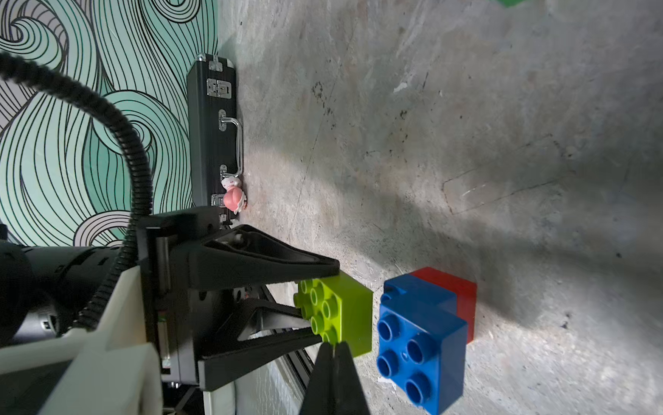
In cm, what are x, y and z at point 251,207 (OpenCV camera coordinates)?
(-13.9, 0.0, 44.4)

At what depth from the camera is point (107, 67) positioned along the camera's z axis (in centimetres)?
55.1

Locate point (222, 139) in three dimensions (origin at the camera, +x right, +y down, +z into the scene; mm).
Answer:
(-206, -119, 480)

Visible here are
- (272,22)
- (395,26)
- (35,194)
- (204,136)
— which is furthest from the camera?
(35,194)

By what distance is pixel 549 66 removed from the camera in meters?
0.110

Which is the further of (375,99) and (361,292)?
(375,99)

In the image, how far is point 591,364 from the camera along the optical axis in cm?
10.4

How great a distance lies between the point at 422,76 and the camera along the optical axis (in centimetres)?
15.9

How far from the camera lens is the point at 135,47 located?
567mm

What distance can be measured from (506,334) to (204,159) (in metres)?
0.501

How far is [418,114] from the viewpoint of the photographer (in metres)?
0.163

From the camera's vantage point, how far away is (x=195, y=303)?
0.449 ft

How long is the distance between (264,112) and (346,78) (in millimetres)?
188

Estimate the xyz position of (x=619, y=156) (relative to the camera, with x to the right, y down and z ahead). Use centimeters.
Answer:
(10.6, -1.8, 9.5)

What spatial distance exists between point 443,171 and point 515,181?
0.120 feet

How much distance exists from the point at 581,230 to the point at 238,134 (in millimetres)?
462

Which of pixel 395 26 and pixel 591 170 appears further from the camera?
pixel 395 26

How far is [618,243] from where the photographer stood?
0.316ft

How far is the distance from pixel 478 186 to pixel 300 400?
308mm

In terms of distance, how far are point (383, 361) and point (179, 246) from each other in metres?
0.115

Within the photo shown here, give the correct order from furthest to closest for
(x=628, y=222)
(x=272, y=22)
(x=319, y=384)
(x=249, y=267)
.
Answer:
(x=272, y=22)
(x=249, y=267)
(x=628, y=222)
(x=319, y=384)

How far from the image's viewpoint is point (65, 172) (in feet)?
1.798

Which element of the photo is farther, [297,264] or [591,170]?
[297,264]
